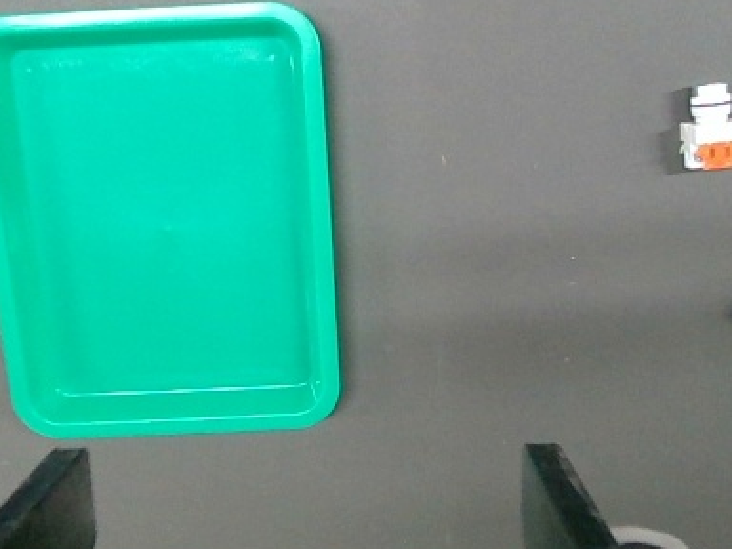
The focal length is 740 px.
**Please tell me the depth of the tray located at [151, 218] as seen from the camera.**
Approx. 581 millimetres.

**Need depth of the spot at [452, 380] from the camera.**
Approx. 624 millimetres.

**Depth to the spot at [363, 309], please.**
Approx. 605 millimetres.

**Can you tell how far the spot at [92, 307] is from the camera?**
Approx. 601 millimetres.

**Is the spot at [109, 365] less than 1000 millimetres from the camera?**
Yes.

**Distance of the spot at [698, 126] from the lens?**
Approx. 546 millimetres.

